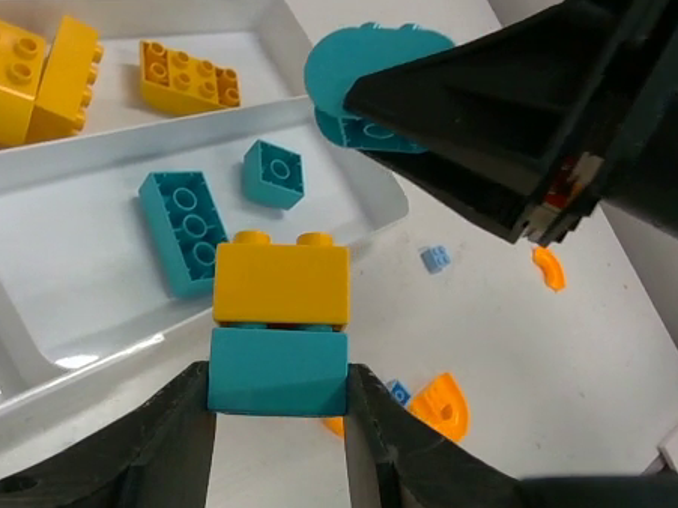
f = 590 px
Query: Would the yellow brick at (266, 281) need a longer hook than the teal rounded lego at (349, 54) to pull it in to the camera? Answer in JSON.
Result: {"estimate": "no"}
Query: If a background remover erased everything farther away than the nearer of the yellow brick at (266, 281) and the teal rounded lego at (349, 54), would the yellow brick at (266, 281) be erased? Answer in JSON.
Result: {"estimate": "no"}
